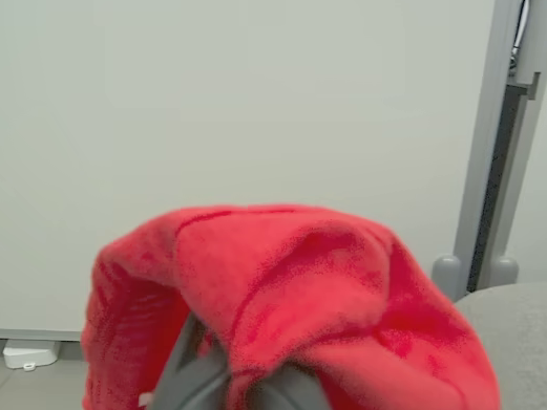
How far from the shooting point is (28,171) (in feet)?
2.445

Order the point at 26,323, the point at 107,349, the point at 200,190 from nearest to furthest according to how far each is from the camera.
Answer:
the point at 107,349 < the point at 200,190 < the point at 26,323

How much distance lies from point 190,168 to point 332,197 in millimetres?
203

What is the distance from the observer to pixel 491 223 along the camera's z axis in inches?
29.26

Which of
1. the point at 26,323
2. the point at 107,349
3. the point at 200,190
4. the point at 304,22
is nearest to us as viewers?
the point at 107,349

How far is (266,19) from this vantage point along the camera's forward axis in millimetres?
653

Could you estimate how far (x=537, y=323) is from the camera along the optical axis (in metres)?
0.423

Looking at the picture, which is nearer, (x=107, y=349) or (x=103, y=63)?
(x=107, y=349)

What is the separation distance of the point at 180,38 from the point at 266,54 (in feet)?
0.361

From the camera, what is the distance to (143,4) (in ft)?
2.143

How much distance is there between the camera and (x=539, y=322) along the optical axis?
1.385 ft

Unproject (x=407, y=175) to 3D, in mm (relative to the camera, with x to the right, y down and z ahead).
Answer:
(181, -39, 718)

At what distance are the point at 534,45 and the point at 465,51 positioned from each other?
80mm

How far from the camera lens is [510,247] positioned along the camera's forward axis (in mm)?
750

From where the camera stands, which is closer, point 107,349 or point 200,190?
point 107,349

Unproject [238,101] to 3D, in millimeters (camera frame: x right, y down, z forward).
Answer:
(-47, -135, 692)

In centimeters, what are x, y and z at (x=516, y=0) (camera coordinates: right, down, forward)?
(28.0, -23.6, 63.4)

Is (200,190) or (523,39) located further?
(200,190)

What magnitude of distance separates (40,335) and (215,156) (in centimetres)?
46.3

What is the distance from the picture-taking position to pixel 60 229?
77.9 cm

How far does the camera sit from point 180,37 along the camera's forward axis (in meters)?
0.667

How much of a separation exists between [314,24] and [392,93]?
5.11 inches
